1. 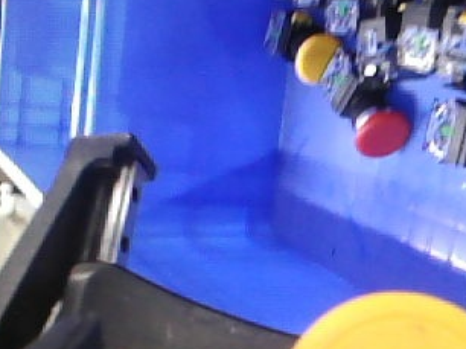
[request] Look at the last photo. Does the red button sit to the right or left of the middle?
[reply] right
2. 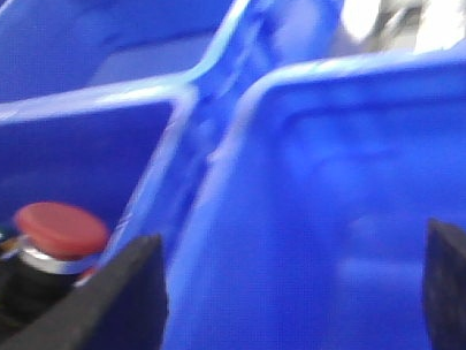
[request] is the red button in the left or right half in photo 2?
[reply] left
